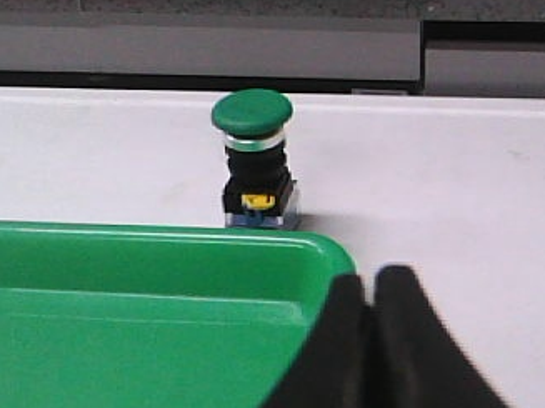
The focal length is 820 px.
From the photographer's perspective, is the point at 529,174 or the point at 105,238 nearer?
the point at 105,238

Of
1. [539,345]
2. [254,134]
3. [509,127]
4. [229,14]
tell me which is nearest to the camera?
[539,345]

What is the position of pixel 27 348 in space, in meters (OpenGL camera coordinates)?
(-0.104, -0.061, -0.380)

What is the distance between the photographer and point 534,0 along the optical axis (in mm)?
477

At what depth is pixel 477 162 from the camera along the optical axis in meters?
0.47

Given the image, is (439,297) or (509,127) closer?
(439,297)

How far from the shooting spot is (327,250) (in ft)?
1.23

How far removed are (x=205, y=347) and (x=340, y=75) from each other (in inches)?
9.85

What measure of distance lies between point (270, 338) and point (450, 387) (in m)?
0.29

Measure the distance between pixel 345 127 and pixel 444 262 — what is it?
0.14m

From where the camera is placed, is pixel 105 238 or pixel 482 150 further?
pixel 482 150

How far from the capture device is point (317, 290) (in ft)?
1.23

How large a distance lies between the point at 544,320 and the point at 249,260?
5.32 inches

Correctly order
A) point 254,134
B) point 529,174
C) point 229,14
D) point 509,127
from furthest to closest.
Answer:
point 229,14 → point 509,127 → point 529,174 → point 254,134

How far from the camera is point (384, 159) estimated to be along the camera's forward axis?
48.1cm

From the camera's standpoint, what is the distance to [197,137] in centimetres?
52.5

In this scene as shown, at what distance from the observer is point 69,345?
379 mm

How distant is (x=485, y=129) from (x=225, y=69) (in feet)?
0.61

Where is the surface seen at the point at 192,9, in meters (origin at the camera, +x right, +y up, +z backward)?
(-0.052, 0.126, -0.532)

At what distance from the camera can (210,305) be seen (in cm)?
39.1

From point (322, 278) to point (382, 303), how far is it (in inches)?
10.73

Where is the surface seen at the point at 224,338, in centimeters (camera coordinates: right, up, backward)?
(-2.0, -5.8, -37.3)

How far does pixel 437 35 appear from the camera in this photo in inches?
20.68
